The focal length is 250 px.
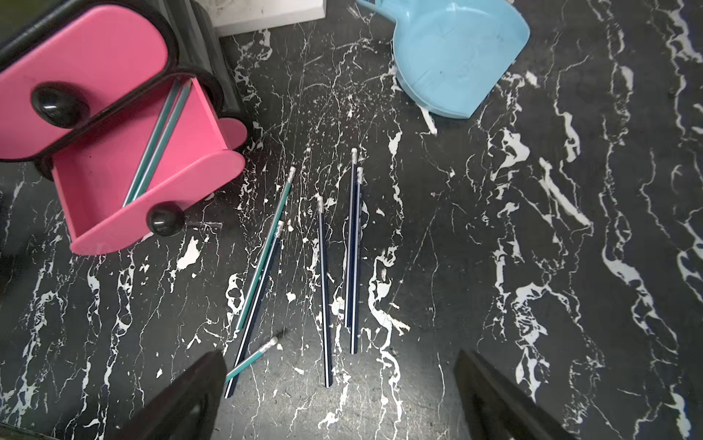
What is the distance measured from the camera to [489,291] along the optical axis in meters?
0.240

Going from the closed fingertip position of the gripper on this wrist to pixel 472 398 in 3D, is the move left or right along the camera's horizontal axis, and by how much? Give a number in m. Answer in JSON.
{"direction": "right", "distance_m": 0.048}

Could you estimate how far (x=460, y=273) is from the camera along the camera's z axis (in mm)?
248

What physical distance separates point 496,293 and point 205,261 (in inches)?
12.96

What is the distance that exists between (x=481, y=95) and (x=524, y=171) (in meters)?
0.092

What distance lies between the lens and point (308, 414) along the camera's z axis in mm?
251

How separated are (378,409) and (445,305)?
114 millimetres

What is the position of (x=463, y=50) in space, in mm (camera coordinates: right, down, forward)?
(145, -191, 291)

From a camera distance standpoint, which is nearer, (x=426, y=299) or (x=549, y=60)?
(x=426, y=299)

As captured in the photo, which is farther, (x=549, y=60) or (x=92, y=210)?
(x=549, y=60)

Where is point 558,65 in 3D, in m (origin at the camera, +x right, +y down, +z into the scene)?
(0.239, -0.161, 0.269)

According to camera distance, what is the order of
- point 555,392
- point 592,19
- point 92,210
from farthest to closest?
point 592,19 → point 92,210 → point 555,392

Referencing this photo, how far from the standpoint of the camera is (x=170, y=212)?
0.228m

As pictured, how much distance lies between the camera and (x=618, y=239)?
0.744 feet

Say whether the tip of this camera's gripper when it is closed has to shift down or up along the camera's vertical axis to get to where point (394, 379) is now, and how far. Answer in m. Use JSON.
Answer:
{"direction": "down", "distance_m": 0.092}

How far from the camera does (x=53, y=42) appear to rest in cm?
16.6

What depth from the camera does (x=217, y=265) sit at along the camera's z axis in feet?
0.998

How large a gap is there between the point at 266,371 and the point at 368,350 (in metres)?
0.114

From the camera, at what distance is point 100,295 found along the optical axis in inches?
13.01

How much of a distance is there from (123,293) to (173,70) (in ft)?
0.902

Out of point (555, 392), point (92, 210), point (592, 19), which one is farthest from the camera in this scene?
point (592, 19)

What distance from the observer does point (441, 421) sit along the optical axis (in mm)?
227

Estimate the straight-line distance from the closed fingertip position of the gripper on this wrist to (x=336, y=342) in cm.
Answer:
17.7

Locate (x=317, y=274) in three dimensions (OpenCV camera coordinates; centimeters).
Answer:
(-2.7, 5.4, 27.7)

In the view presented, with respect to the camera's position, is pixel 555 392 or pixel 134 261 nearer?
pixel 555 392

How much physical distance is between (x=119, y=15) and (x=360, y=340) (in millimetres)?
313

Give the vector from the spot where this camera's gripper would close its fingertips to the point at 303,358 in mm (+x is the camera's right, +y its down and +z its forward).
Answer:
(-41, 84, 167)
